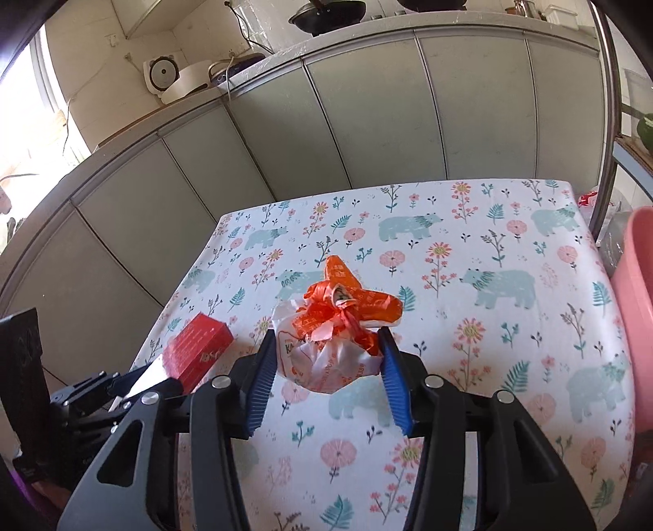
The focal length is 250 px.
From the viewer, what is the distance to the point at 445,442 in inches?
1.88

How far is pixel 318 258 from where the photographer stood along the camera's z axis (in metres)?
0.26

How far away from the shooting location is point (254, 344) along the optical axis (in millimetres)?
212

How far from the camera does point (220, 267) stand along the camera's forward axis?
320mm

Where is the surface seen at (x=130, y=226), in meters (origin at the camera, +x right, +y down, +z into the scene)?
(-0.537, -0.117, 0.523)

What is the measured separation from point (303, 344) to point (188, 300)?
0.851 ft

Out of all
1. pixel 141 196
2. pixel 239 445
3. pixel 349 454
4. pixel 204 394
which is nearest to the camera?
pixel 204 394

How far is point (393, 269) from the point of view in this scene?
216 mm

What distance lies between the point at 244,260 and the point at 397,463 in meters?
0.28

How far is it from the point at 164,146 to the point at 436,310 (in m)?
0.84

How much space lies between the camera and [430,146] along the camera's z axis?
30.67 inches

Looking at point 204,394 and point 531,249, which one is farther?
point 531,249

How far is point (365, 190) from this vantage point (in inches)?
11.72

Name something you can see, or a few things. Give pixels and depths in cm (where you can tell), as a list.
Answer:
- pink tub (637, 311)
- knotted orange-and-white bag (333, 335): 10.1 cm

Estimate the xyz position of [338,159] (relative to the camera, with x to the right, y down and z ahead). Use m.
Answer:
(0.044, -0.435, 0.924)

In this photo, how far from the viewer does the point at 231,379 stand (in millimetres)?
75

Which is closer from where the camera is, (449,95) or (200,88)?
(449,95)

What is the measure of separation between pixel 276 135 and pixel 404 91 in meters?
0.53
